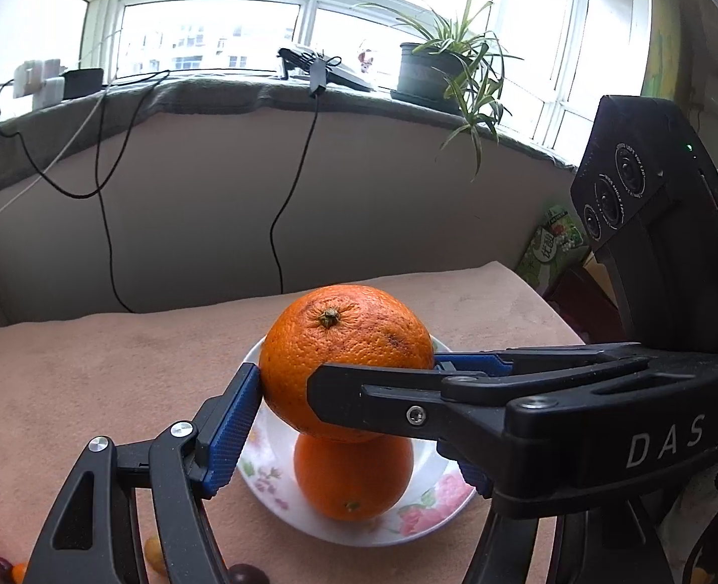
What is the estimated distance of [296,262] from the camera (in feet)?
1.487

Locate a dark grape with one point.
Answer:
[247,581]

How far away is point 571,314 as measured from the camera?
2.327 ft

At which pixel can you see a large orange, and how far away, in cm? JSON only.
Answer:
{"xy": [345, 338], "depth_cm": 10.3}

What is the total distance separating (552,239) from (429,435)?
82.1 centimetres

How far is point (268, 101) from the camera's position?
0.293m

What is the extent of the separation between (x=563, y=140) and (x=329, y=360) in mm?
2186

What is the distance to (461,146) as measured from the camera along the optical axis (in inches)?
18.22

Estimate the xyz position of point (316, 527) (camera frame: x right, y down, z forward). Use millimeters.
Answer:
(-21, 123, 125)

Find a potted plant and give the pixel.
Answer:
[434, 67]

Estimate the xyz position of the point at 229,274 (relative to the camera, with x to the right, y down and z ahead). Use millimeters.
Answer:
(-183, -24, 409)

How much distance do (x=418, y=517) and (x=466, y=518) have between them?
0.050m

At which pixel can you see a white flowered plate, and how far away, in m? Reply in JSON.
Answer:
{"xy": [272, 460], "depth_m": 0.159}

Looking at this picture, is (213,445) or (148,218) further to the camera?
(148,218)

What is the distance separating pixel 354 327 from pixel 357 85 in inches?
25.35

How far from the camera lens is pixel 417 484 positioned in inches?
6.68

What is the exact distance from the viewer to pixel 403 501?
156 mm

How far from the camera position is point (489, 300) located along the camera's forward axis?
373mm

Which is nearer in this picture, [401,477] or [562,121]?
[401,477]

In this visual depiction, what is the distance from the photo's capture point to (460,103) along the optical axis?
0.321 m

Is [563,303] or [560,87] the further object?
[560,87]
